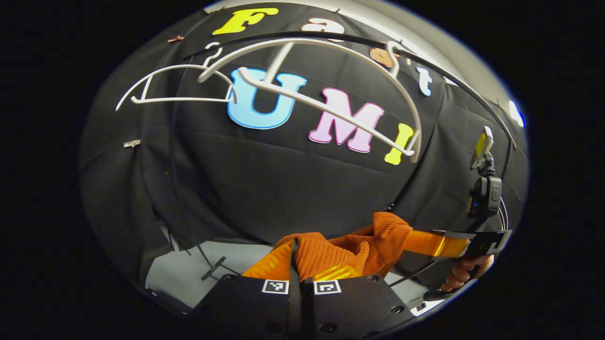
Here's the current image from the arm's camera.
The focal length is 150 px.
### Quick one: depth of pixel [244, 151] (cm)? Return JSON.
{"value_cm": 62.4}

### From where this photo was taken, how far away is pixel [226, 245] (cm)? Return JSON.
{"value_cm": 93.4}

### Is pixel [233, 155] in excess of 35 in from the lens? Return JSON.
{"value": false}

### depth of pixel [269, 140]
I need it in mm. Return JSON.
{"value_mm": 625}

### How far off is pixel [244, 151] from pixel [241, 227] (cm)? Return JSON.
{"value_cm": 58.8}

